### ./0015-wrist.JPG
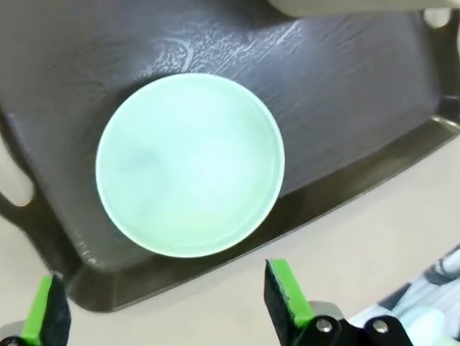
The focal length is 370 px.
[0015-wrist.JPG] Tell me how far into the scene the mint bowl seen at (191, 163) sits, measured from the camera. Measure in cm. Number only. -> 26.2
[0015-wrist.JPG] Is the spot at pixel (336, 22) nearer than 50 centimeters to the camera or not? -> Yes.
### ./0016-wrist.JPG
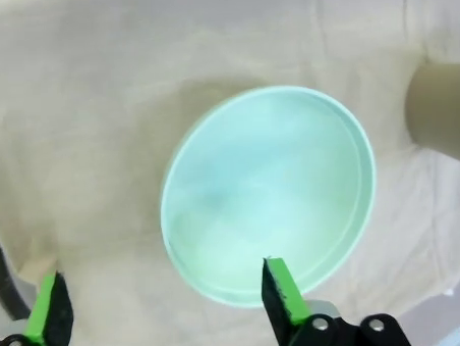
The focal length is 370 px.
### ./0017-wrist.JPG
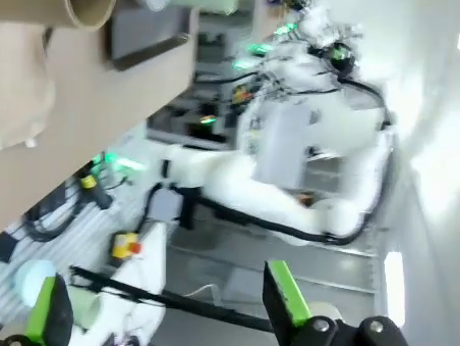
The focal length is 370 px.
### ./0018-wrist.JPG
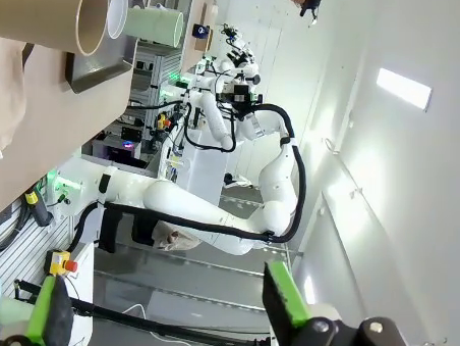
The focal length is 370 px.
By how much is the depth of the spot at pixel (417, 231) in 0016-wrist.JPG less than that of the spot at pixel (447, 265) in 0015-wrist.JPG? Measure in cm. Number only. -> 32.1
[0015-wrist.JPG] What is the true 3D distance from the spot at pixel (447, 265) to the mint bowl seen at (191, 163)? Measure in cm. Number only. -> 59.5
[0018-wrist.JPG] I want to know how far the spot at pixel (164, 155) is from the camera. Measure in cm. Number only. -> 261.1
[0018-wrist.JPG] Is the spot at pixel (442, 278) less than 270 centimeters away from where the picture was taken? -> Yes.
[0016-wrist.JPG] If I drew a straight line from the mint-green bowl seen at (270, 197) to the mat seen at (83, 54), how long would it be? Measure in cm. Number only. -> 13.4
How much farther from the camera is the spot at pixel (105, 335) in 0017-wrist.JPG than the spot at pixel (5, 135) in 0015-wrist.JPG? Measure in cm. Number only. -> 86.3
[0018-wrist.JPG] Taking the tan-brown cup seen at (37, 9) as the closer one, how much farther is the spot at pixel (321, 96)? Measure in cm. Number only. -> 442.6
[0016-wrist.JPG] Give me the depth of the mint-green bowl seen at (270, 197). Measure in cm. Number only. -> 22.1
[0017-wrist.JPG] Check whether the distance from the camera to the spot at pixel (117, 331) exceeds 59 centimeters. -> Yes.
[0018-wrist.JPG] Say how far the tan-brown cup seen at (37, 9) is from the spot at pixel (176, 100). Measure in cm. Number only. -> 237.9
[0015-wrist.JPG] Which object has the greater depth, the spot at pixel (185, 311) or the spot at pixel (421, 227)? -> spot at pixel (421, 227)
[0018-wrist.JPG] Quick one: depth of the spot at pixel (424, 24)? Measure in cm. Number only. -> 257.1
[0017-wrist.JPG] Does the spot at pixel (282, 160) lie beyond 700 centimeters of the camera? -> No.
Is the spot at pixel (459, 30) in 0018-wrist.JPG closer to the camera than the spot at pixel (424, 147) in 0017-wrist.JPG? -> Yes.
